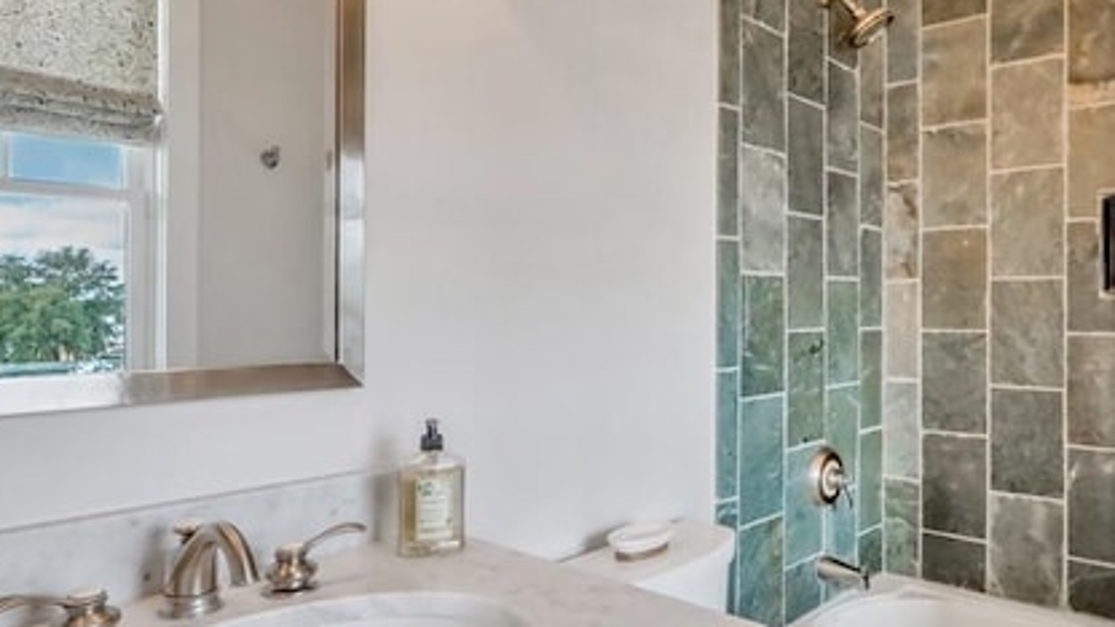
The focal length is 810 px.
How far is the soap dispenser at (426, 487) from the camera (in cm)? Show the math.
Opposite edges: (431, 418), (431, 555)
Actual size ≈ 18.1 cm
Size in the image = 555 − 418 = 137 px
Depth = focal length × actual size / size in the image = 810 × 18.1 / 137 = 107.0 cm
